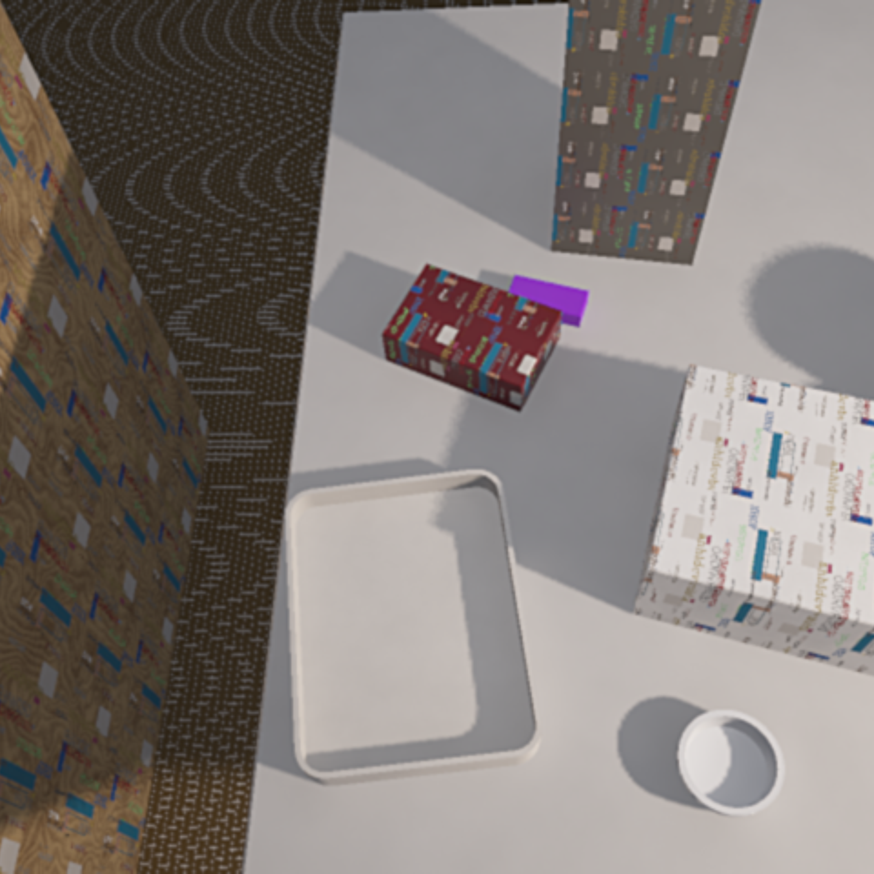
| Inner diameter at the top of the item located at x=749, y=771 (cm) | 4.4 |
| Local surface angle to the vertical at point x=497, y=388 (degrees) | 1 |
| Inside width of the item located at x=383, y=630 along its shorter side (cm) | 12.1 |
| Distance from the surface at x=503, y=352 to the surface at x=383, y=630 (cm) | 18.3 |
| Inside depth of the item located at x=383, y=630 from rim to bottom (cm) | 1.7 |
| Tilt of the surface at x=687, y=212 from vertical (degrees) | 0 |
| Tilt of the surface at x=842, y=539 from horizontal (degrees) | 0 |
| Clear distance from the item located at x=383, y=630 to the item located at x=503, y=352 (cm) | 5.5 |
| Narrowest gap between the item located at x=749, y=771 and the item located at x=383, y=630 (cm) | 6.8 |
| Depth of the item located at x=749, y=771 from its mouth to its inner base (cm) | 1.3 |
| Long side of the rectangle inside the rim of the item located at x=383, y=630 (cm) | 15.8 |
